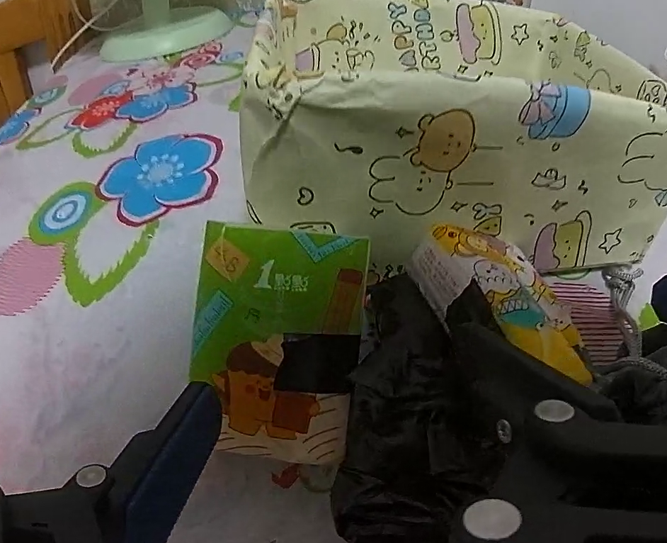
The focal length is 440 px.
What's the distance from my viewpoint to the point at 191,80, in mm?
363
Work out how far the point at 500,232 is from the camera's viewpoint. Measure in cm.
16.9
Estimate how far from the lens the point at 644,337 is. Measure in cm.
14.5
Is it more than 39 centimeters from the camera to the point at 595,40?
Nope.
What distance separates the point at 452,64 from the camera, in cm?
25.3
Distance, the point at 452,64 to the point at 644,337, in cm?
20.2
